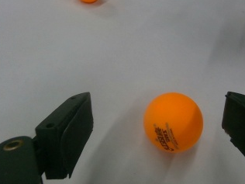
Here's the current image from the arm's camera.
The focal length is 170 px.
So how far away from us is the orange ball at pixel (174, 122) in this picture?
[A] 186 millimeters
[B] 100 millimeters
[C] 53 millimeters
B
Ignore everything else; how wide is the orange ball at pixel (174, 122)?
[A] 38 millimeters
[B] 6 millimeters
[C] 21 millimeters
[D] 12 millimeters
A
